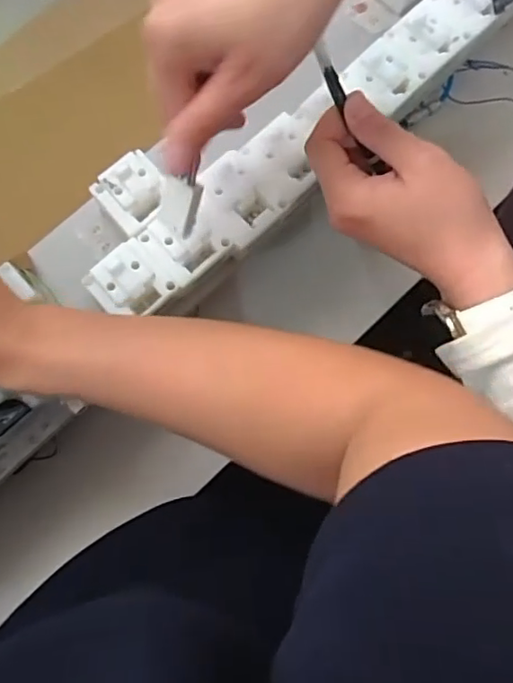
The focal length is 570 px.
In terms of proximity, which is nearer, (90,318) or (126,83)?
(90,318)

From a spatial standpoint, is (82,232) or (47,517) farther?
(47,517)

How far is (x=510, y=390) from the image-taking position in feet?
1.056

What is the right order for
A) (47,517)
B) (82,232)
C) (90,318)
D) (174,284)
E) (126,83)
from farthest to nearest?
1. (126,83)
2. (47,517)
3. (82,232)
4. (174,284)
5. (90,318)

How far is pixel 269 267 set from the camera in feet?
1.707

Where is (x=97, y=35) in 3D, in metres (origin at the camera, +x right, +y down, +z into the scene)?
(-0.148, -0.289, 0.483)

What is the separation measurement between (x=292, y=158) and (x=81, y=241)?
0.161 meters

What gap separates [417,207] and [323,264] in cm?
21.4

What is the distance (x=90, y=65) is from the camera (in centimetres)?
48.8

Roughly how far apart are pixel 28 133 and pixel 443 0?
1.197 ft

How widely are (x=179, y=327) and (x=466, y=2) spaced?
0.314 metres

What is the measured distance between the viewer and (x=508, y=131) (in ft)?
1.703

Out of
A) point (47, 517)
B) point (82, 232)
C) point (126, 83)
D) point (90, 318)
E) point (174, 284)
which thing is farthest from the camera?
point (126, 83)

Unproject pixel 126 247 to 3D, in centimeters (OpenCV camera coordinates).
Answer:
(-8.5, -6.3, 35.7)

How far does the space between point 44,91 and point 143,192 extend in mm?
216

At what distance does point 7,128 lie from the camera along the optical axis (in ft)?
1.578

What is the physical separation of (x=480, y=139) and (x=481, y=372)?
28.5cm

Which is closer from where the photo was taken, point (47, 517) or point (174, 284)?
point (174, 284)

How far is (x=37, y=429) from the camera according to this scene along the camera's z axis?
38.2cm

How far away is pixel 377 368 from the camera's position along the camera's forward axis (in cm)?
27.7

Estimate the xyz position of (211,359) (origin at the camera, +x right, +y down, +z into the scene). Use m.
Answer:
(-0.024, 0.006, 0.293)

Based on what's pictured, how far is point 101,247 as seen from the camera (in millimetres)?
397

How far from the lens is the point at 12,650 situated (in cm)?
29.5
